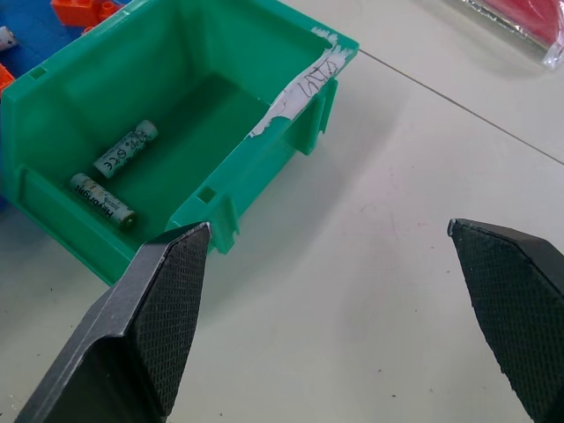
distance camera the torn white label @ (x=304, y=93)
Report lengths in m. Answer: About 0.197 m from the camera.
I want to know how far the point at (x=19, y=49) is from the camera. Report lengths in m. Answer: That's 0.263 m.
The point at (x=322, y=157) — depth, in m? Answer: Roughly 0.259 m from the viewpoint.
